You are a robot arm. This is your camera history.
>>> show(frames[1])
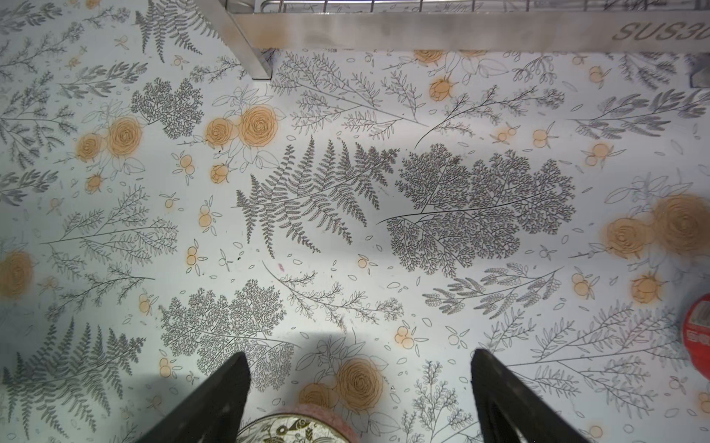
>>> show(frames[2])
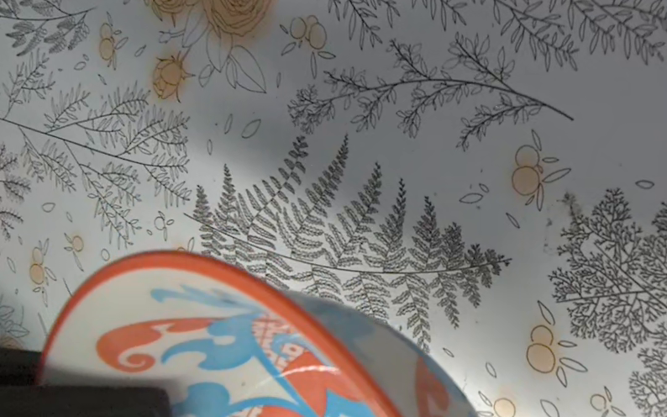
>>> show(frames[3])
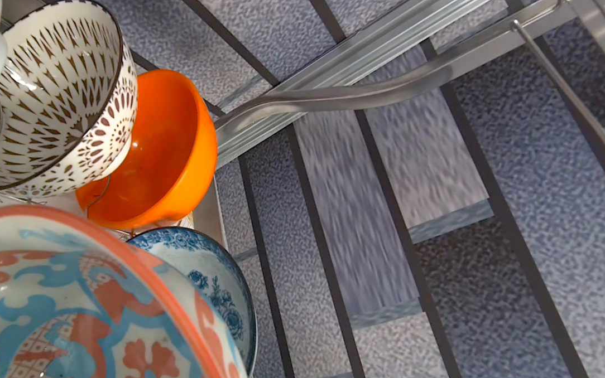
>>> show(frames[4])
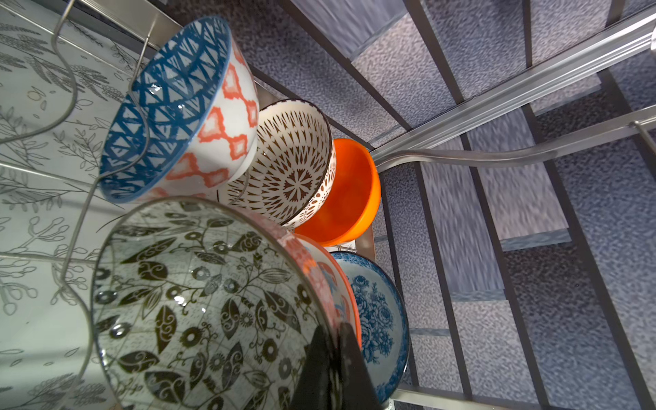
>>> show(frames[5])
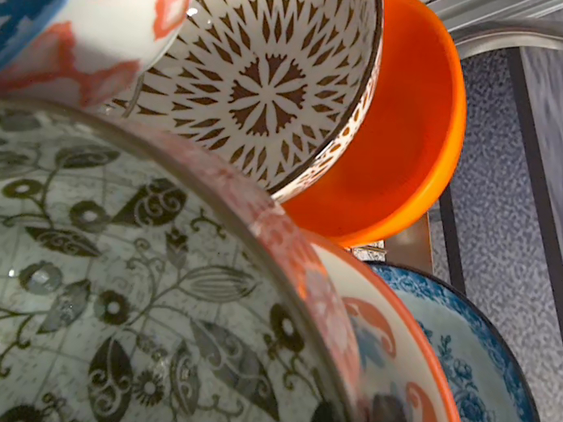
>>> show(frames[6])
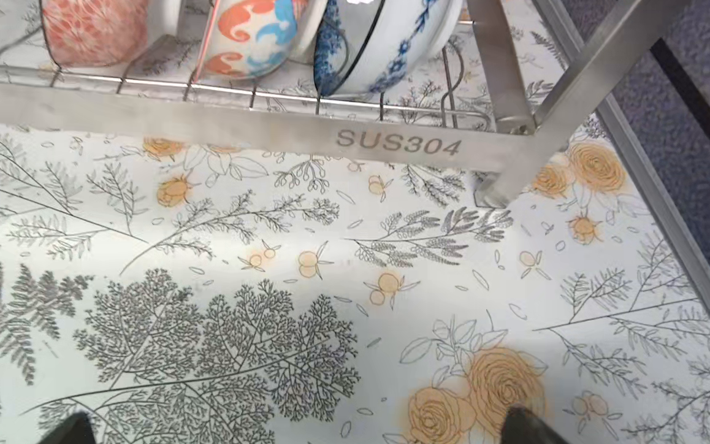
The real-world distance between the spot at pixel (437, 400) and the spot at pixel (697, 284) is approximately 193 mm.
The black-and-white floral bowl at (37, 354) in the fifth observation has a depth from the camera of 132 mm.
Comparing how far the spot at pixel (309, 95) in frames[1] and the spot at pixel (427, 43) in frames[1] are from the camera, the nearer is the spot at pixel (427, 43) in frames[1].
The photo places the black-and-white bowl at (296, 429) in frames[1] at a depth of 199 mm.
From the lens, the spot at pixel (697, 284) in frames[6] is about 297 mm away.
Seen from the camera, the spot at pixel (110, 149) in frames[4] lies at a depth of 155 mm.
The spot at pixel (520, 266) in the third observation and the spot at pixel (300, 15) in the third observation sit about 322 mm from each other.
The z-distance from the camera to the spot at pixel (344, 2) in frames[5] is 186 mm.
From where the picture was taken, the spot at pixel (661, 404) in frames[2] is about 165 mm away.
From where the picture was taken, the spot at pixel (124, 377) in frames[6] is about 193 mm away.
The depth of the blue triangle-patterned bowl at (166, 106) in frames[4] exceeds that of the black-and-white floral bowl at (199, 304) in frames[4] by 59 mm.
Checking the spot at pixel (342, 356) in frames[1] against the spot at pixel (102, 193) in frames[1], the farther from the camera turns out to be the spot at pixel (102, 193) in frames[1].
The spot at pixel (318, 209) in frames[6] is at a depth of 259 mm.
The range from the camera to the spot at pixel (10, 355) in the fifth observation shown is 132 mm.
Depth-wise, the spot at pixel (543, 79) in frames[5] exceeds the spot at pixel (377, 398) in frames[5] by 339 mm.
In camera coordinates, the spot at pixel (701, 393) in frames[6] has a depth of 258 mm.
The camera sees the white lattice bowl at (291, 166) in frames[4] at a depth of 237 mm.
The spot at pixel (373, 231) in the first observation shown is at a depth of 221 mm.
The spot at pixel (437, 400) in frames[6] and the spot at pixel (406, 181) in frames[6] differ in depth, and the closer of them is the spot at pixel (437, 400) in frames[6].
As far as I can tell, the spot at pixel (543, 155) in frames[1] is 212 mm from the camera.
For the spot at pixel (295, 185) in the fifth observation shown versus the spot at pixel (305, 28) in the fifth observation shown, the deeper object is the spot at pixel (305, 28) in the fifth observation shown.
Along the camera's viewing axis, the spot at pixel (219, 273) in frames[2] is 107 mm out.
